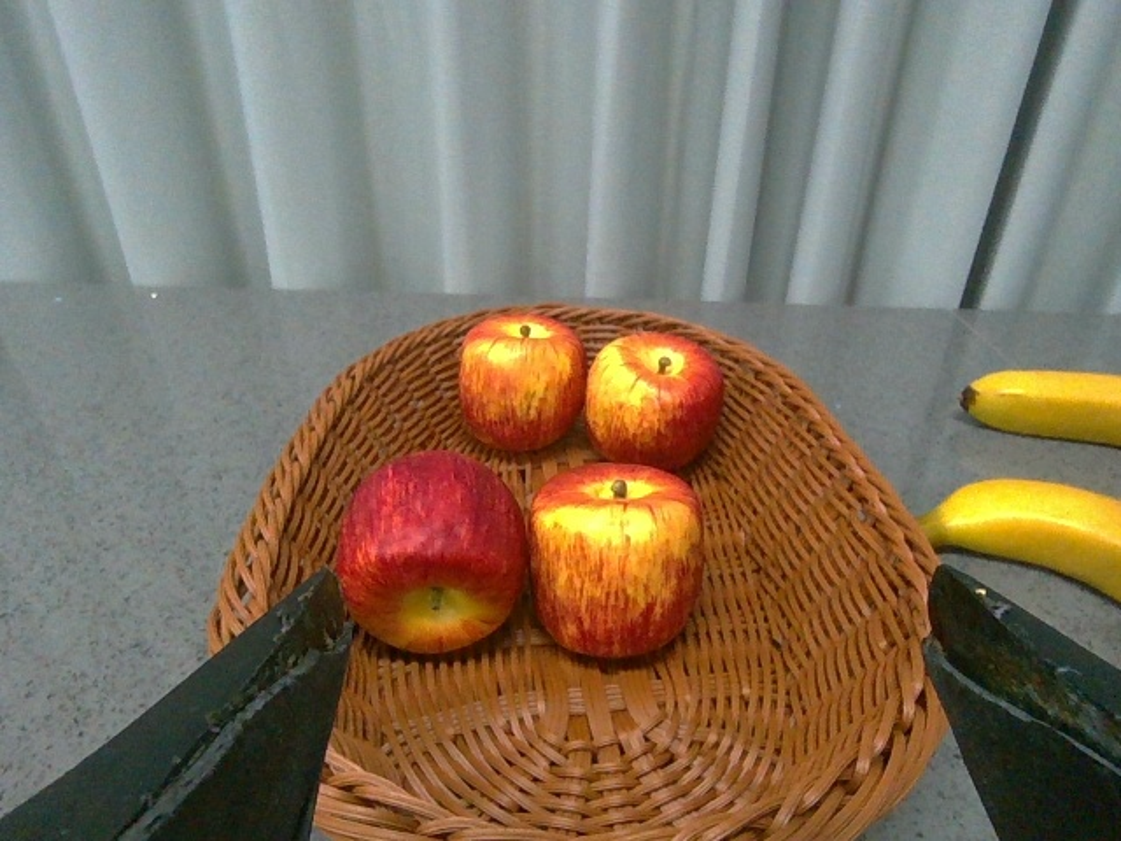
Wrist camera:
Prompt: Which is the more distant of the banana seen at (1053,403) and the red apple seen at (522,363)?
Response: The banana is further.

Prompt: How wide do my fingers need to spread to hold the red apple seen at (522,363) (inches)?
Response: I'd put it at 2.6 in.

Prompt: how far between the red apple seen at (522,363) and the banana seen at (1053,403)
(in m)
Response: Around 0.333 m.

